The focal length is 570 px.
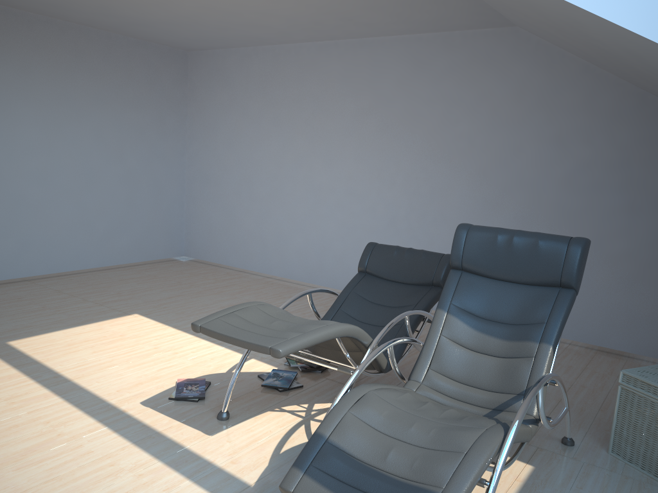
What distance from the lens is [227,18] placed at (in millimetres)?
5841

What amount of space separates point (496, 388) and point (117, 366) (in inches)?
105

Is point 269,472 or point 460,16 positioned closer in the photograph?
point 269,472

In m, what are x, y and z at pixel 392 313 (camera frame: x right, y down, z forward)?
(0.45, 0.47, 3.97)

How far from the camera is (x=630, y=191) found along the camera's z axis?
4981 mm

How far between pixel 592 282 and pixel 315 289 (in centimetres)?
278

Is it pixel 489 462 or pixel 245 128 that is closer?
pixel 489 462

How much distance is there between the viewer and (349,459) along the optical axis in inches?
88.3

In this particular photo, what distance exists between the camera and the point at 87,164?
690 cm

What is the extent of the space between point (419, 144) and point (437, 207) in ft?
2.29

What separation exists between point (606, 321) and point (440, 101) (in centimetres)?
268

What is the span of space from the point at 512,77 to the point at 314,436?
434 centimetres

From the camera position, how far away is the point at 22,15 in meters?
6.06

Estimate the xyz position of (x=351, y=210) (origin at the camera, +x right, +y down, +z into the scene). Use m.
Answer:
(0.27, -0.42, 6.64)

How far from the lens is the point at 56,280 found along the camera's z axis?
6568 mm

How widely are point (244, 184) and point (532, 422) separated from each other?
18.2 feet

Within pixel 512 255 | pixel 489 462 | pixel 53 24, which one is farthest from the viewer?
pixel 53 24

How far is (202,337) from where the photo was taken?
193 inches

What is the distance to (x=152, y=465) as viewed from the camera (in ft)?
9.44

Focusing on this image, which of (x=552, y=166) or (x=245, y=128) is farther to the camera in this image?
(x=245, y=128)

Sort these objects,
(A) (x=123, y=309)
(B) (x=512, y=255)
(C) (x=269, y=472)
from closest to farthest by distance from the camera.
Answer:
(C) (x=269, y=472) < (B) (x=512, y=255) < (A) (x=123, y=309)

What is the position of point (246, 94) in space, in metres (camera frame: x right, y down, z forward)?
(-1.07, -1.98, 7.40)

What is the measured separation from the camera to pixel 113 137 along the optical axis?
23.5 feet
